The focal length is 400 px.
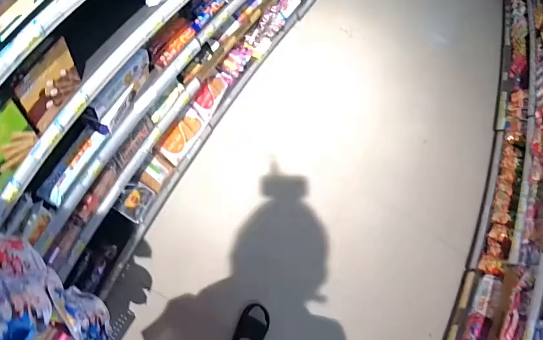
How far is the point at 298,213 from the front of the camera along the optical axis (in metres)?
1.620

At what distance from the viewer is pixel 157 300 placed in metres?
1.404

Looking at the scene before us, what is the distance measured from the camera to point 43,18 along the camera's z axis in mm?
564

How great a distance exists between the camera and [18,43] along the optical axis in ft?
1.758

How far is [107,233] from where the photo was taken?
130.6 centimetres

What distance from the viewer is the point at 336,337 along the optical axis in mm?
1441

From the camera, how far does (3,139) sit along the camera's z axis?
1.983ft

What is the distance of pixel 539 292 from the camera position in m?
1.118

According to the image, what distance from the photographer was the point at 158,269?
1455 millimetres
